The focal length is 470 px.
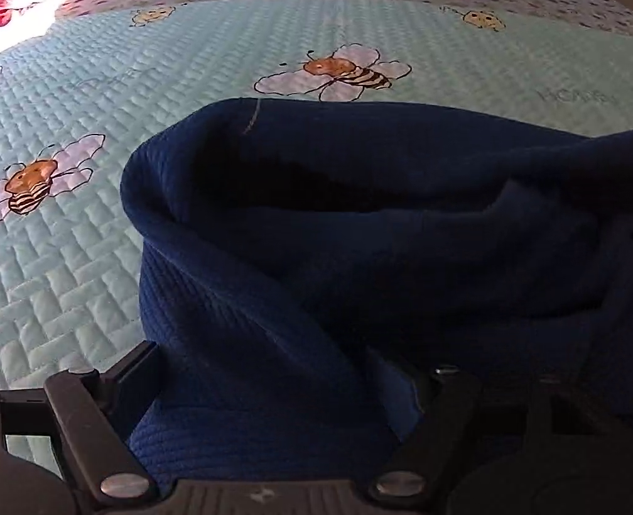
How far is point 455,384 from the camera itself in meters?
0.10

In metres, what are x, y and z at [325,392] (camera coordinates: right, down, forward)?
(0.003, 0.035, 0.120)

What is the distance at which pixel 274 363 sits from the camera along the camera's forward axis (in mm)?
124

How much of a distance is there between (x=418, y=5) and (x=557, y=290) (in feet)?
2.42

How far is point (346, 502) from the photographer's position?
0.06 metres

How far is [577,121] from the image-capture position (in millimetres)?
401

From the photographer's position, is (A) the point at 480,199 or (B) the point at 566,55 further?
(B) the point at 566,55

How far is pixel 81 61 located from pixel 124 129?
0.27 metres

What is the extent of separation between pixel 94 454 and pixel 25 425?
0.03 meters

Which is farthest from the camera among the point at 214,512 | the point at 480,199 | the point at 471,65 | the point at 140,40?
the point at 140,40

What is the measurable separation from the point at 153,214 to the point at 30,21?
1.03 metres

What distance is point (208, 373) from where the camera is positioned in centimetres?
12.6

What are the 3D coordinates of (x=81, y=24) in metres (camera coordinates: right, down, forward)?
(-0.427, -0.433, 0.708)

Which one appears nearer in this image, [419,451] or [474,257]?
[419,451]

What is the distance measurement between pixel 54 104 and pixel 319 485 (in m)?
0.53

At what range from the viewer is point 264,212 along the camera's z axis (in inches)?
5.46

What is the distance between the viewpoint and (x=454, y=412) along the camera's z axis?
84 millimetres

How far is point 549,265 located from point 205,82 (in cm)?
41.1

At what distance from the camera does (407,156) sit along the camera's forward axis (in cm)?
15.0

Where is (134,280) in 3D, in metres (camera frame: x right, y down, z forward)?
(-0.102, 0.014, 0.248)

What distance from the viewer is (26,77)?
20.91 inches

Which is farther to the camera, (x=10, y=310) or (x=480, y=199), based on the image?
(x=10, y=310)

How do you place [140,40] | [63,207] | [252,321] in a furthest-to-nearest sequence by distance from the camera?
1. [140,40]
2. [63,207]
3. [252,321]
